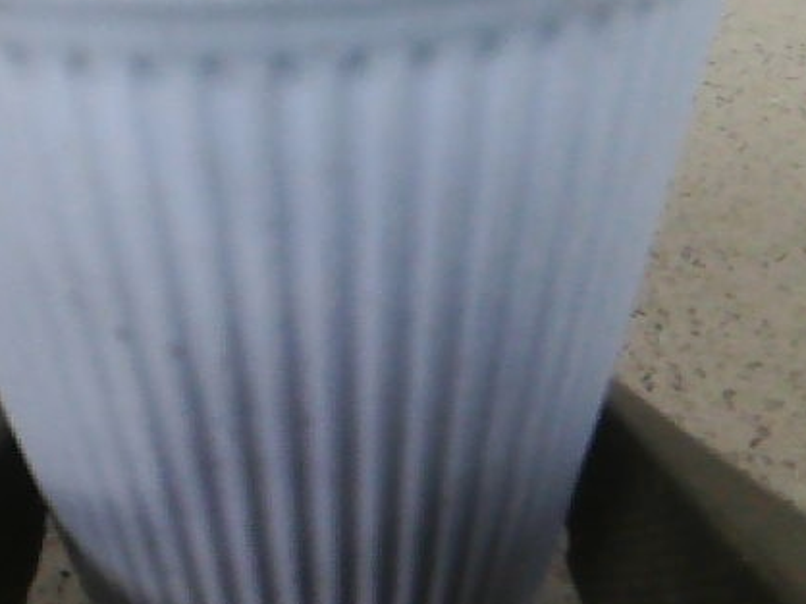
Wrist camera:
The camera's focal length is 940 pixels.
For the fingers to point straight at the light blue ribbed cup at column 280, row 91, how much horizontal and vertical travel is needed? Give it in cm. 0.3 left / 5.8 up
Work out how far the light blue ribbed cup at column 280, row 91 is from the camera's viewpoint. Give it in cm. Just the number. 5.2
